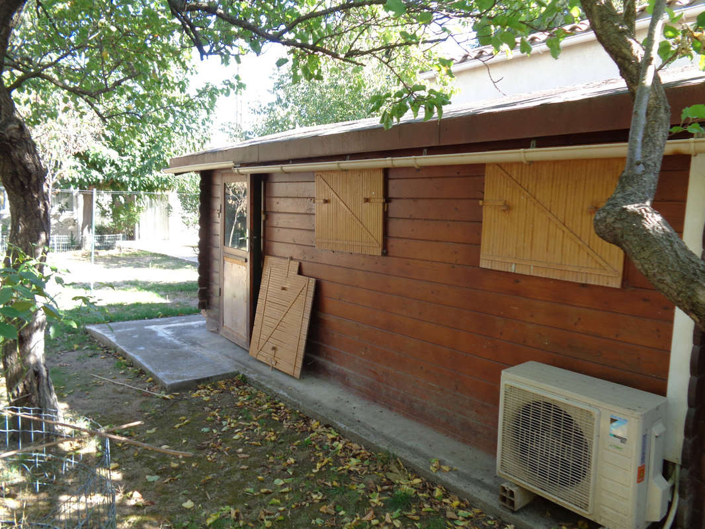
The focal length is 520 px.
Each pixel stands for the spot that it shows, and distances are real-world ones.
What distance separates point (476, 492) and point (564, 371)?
1049mm

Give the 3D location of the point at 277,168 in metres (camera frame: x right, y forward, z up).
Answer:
(-0.88, 6.15, 1.12)

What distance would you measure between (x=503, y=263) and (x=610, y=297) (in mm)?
821

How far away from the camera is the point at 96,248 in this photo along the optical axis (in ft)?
64.5

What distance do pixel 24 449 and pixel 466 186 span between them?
136 inches

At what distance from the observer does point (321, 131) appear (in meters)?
6.16

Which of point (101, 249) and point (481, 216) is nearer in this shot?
point (481, 216)

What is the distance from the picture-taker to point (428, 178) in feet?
15.4

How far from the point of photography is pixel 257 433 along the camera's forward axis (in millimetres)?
4922

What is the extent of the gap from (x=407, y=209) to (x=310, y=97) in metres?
16.8

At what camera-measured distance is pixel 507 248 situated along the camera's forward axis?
398cm

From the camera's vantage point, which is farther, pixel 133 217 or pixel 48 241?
pixel 133 217

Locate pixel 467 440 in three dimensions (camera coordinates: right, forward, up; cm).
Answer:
(96, 439, -147)

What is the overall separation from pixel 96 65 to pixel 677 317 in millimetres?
6887

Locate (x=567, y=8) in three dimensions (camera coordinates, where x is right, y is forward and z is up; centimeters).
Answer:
(170, 415, 203)

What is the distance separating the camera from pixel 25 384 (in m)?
4.39

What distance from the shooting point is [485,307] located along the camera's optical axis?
13.9 feet

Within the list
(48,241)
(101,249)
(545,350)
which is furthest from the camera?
(101,249)

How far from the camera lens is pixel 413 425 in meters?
4.80

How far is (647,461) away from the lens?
2.96 m

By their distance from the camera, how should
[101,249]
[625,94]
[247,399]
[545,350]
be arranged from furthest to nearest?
[101,249]
[247,399]
[545,350]
[625,94]

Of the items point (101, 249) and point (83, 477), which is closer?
point (83, 477)

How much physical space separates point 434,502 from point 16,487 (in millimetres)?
3038
